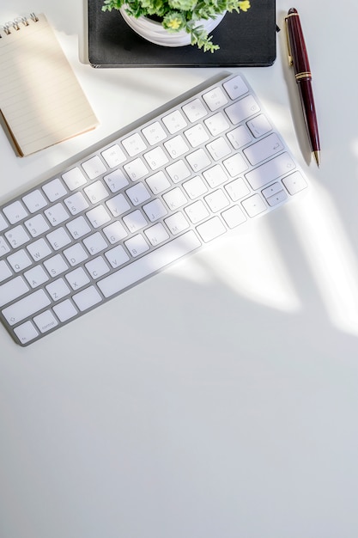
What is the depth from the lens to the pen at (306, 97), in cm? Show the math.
Edge pixels: (289, 8), (317, 166)
Physical size parallel to the image plane ~ 19.0 cm
Apparent size = sqrt((317 - 289)**2 + (166 - 8)**2) = 160 px
Focal length ~ 620 px
Distance = focal length * physical size / apparent size = 620 * 19.0 / 160 = 73.6 cm
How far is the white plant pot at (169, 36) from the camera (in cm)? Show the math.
Edge pixels: (119, 12), (223, 18)
Physical size parallel to the image plane ~ 11.5 cm
Apparent size = sqrt((223 - 119)**2 + (18 - 12)**2) = 104 px
Distance = focal length * physical size / apparent size = 620 * 11.5 / 104 = 68.6 cm
